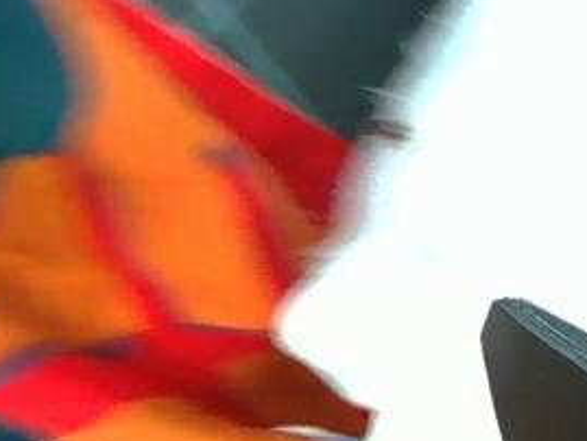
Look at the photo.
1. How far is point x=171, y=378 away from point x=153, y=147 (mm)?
about 77 mm
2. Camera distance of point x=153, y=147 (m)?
about 0.264 m
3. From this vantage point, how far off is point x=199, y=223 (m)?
about 0.277 m
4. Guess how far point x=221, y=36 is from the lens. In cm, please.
about 32.1 cm
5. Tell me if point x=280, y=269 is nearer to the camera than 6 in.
no
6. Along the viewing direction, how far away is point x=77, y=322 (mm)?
about 274 mm
